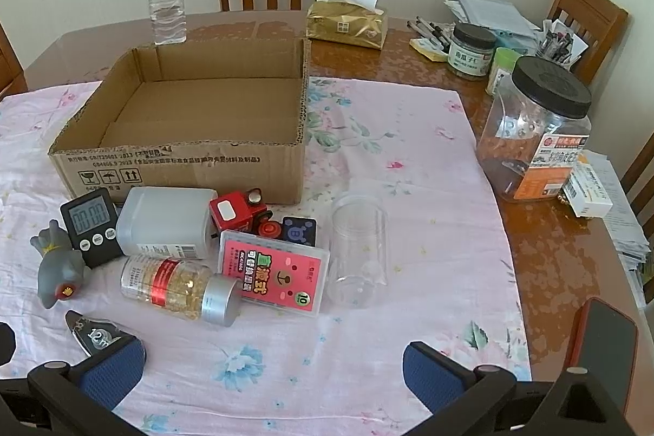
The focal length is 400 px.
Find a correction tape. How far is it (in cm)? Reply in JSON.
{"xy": [93, 335], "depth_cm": 30.1}
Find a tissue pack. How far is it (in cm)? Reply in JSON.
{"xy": [345, 21], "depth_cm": 57.8}
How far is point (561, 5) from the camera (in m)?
0.969
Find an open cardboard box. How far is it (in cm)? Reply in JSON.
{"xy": [191, 170], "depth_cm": 35.6}
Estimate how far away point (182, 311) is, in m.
0.298
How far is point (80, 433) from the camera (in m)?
0.062
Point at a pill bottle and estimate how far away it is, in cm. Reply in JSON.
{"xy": [180, 286], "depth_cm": 29.3}
